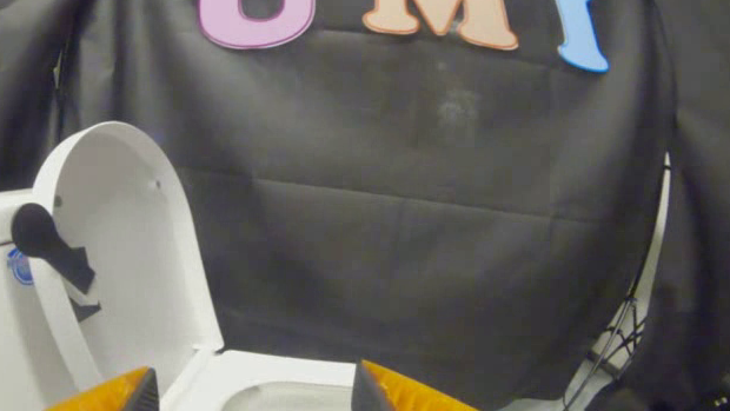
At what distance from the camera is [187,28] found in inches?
29.66

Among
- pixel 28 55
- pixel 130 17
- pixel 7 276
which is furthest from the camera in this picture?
pixel 130 17

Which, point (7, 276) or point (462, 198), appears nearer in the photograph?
point (7, 276)

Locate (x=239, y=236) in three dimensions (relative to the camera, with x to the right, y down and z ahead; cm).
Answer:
(-26.9, 7.6, 80.0)

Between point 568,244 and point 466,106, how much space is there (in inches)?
16.59

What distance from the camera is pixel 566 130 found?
80.3 cm

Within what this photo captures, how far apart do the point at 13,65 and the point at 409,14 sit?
82.4 cm

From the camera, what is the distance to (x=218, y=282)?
808 mm

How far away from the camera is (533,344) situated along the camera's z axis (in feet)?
2.789

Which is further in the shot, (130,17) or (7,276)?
(130,17)

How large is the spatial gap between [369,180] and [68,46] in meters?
0.760

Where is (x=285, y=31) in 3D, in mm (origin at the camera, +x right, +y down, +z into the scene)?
(-150, -445, 764)

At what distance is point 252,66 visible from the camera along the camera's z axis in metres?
0.774

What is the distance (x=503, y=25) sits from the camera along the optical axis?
2.505ft

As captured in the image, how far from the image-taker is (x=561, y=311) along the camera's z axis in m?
0.840

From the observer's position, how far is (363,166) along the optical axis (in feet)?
2.627

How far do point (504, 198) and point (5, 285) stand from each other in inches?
33.61
